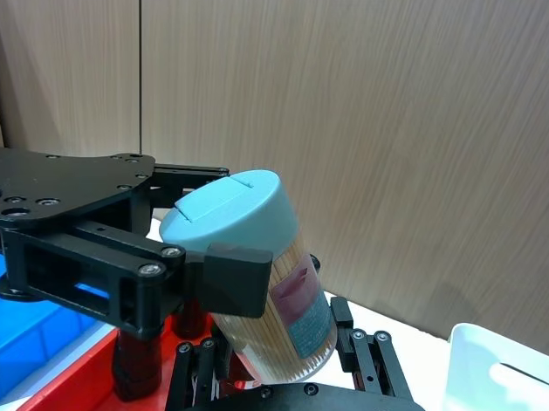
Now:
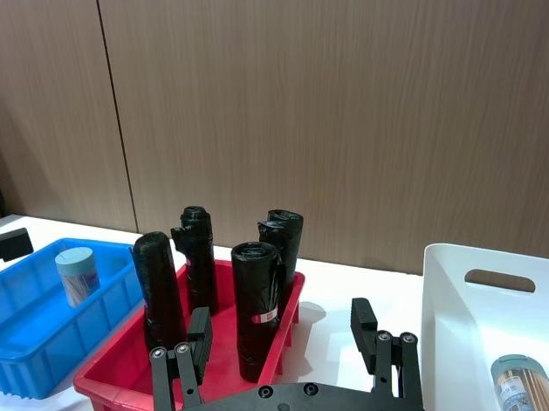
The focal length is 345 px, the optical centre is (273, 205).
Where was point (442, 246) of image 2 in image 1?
[474, 328]
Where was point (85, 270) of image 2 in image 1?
hidden
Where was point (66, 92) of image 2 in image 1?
[90, 47]
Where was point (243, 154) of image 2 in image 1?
[269, 159]
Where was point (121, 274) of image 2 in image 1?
hidden
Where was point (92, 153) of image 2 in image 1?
[107, 118]
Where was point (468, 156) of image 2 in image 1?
[528, 225]
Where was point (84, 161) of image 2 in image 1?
[97, 125]
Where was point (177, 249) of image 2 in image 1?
hidden
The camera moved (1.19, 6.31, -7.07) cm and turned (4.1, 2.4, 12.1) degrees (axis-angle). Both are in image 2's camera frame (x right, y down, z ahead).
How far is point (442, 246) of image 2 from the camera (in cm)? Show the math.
In image 1: (474, 328)
Lens distortion: small
Without the rotation = (474, 328) rotated by (-4.1, -2.4, -12.1) degrees = (483, 309)
Disparity in y = 309 - 246 = 63 px
Pixels from centre = 309 - 205 = 104 px
Depth = (focal length · move down - pixels from centre · move ahead) / disparity = (345 · 6.31 - 104 · (-7.07)) / 63 = (2176.95 - (-735.28)) / 63 = 2912.23 / 63 = 46.2 cm
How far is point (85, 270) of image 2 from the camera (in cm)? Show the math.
In image 1: hidden, so can't triangulate
Estimated depth ≈ 49.8 cm
